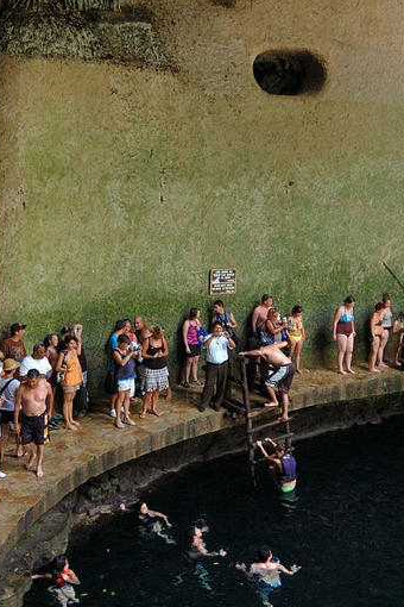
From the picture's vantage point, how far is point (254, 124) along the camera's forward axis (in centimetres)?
1324

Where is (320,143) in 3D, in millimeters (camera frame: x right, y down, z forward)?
(1977, -2674, 13880)

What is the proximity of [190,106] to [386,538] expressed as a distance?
22.3 ft

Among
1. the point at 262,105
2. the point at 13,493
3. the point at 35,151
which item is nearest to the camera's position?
the point at 13,493

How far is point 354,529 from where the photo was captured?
10.8 m

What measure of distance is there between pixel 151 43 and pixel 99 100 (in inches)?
53.4

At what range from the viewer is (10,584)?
8.71 metres

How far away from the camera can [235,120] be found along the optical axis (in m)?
13.1

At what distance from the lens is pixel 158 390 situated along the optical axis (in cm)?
1162

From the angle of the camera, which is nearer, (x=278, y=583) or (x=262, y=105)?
(x=278, y=583)

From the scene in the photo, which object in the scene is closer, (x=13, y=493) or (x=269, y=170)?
(x=13, y=493)

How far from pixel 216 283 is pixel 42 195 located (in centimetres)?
336

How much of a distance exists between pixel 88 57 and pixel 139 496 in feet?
20.2

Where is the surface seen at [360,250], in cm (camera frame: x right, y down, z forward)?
(280, -93, 1465)

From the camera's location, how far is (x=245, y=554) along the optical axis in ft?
32.9

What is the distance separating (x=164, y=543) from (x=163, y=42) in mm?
7206

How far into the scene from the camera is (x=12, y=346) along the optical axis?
10.3m

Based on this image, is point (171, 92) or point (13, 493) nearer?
point (13, 493)

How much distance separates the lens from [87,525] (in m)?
10.7

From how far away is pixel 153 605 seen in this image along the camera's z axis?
29.1ft

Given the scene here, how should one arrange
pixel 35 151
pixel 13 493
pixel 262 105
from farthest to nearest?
1. pixel 262 105
2. pixel 35 151
3. pixel 13 493

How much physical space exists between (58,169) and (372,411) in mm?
7410

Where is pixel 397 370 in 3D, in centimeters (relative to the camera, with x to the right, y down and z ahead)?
(338, 116, 1436)
